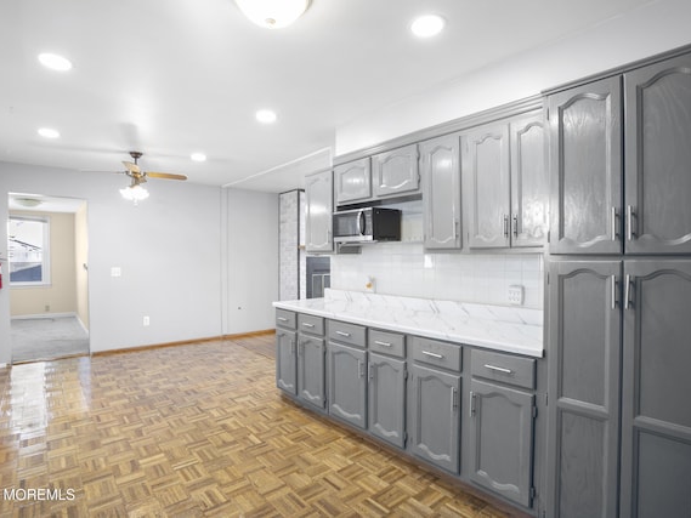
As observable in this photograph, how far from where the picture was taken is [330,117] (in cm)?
342

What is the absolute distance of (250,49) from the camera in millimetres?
2259

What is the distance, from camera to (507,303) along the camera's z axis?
2.59 metres

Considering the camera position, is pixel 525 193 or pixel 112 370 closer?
pixel 525 193

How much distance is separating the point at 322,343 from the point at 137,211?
403 cm

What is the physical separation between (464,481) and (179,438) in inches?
80.6

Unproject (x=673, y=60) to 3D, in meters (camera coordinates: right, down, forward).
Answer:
(1.26, -0.77, 1.51)

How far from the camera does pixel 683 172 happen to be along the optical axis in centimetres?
149

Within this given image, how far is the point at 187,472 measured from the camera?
8.05ft

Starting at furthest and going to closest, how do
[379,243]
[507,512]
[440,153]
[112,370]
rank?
[112,370] → [379,243] → [440,153] → [507,512]

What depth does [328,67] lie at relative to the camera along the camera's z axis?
250 cm

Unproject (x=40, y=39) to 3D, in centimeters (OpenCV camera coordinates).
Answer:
(-166, -120, 212)

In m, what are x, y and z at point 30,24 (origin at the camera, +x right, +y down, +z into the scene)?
(-1.61, -1.20, 2.00)

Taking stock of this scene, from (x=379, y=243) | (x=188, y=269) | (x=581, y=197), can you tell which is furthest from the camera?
(x=188, y=269)

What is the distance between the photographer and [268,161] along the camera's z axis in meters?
4.96

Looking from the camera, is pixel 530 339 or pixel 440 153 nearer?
pixel 530 339

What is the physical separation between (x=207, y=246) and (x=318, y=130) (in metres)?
3.38

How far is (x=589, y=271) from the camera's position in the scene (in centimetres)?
171

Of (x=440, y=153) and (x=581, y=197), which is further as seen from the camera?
(x=440, y=153)

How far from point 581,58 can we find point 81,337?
760 centimetres

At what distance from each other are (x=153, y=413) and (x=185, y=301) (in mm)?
2931

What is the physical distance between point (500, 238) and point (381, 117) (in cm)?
154

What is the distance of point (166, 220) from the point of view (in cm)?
592
